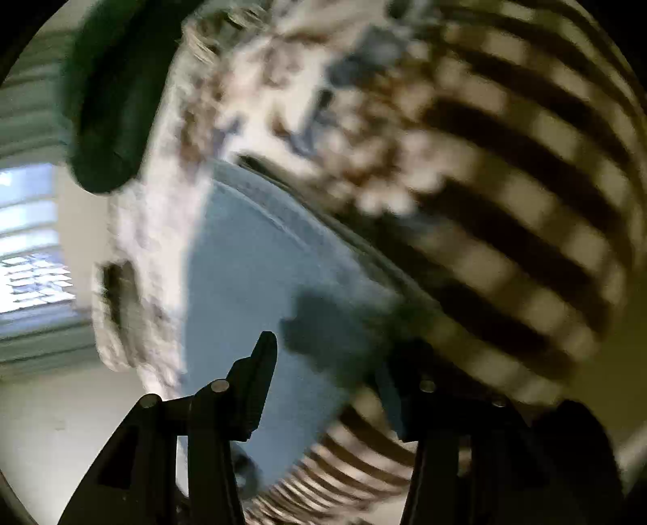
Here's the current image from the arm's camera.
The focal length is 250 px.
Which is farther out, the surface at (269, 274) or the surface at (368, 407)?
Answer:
I think the surface at (269, 274).
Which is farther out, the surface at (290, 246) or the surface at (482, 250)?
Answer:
The surface at (290, 246) is further away.
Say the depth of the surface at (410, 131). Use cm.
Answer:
I'd say 8.0 centimeters.
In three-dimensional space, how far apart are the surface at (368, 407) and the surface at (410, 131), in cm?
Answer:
It's about 12.6 centimeters.
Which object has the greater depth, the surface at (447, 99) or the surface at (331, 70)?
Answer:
That would be the surface at (331, 70).
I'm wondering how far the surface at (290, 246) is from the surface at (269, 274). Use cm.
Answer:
Around 2.4 centimeters, point to point.
